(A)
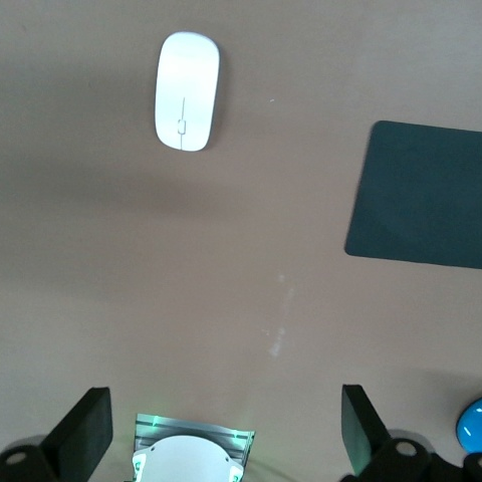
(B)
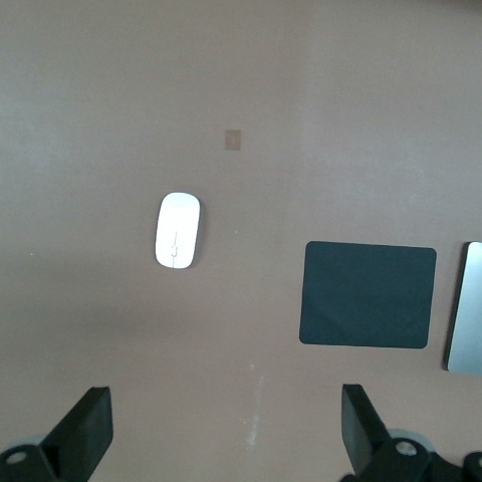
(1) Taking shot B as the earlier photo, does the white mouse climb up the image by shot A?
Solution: yes
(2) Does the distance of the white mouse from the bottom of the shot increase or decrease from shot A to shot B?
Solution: decrease
